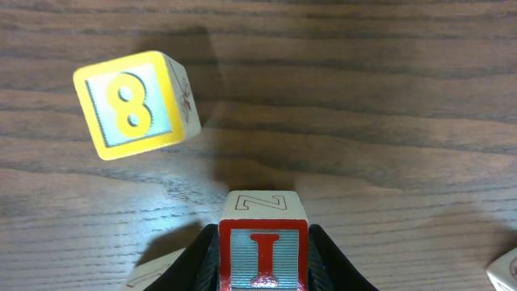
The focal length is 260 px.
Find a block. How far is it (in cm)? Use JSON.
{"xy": [133, 87], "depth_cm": 8.2}
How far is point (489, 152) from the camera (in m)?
0.124
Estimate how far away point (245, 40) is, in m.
0.111
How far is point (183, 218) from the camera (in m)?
0.120
